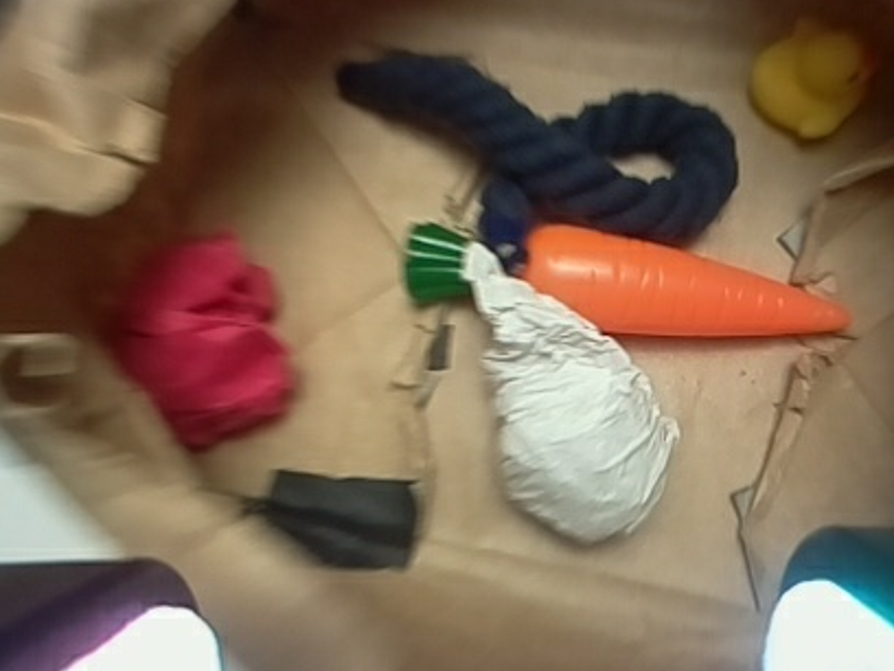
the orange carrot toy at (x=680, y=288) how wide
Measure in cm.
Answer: 2.4 centimetres
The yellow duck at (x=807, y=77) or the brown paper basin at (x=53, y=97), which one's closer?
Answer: the brown paper basin
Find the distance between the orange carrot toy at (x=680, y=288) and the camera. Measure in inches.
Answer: 8.2 inches
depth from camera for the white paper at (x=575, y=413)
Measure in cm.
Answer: 17.8 centimetres
